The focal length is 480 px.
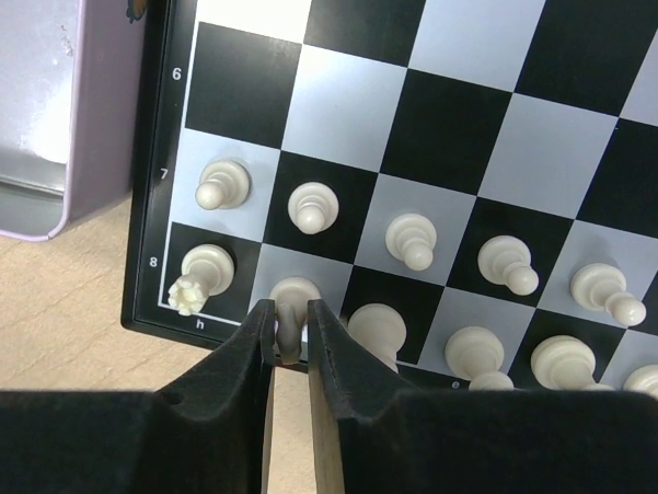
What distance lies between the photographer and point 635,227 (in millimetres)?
154

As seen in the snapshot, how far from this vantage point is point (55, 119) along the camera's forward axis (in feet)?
0.533

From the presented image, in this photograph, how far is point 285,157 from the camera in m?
0.150

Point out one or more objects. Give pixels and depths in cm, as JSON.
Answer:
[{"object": "rook", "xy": [195, 276], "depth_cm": 14.2}, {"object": "board", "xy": [469, 121], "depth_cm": 14.6}]

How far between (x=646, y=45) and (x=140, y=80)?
0.148m

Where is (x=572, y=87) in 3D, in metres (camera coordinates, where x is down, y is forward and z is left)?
(-0.046, 0.142, -0.069)

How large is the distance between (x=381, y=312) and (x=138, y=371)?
110mm

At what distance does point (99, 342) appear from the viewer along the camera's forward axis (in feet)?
0.632

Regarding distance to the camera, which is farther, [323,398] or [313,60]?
[313,60]

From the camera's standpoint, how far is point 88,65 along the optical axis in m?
0.116

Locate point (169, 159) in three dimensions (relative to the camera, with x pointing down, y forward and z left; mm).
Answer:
(-28, 152, 52)

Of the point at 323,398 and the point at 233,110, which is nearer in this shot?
the point at 323,398

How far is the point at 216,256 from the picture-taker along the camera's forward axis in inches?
6.13

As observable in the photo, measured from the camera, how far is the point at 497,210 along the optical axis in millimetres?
154

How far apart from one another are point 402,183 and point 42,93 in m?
0.128

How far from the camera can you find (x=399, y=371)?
0.173m

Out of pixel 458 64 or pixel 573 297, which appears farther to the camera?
pixel 573 297

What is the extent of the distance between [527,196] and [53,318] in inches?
7.33
